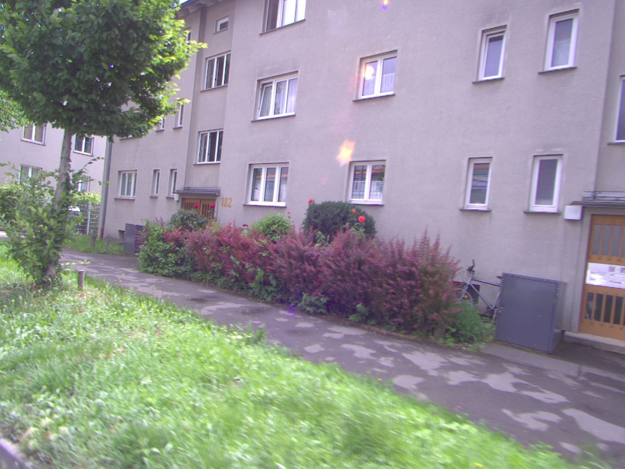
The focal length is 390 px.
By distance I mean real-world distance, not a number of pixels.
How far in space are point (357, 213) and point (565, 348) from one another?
4307 millimetres

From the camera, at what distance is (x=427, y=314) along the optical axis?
230 inches

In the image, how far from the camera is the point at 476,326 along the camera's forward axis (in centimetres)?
591

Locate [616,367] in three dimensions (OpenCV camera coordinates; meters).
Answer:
(4.30, 1.81, 5.54)

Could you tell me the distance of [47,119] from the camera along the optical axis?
4.87m

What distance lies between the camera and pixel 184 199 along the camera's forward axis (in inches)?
561

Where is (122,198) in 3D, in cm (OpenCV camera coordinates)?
(-864, -157, 1728)

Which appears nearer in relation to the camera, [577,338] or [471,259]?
[577,338]

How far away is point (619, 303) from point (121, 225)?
18457 mm

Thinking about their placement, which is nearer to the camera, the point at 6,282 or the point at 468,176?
the point at 6,282

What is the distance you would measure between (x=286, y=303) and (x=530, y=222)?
4931mm

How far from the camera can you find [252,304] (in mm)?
7190

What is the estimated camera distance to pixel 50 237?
16.2ft

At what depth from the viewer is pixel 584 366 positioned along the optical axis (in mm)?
5397

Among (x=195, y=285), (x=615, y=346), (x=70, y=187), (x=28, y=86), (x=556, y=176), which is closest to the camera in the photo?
(x=28, y=86)

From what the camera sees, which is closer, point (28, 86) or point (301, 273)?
point (28, 86)

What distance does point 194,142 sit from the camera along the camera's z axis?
14414mm

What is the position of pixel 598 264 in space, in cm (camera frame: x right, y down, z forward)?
(505, 51, 694)

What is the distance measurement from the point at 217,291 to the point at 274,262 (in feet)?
5.11

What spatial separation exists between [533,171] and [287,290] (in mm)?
5294

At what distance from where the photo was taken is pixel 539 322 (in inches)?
231

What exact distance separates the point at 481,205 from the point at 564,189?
1.46m

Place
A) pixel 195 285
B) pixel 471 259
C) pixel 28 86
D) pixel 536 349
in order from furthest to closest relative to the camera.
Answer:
pixel 195 285
pixel 471 259
pixel 536 349
pixel 28 86
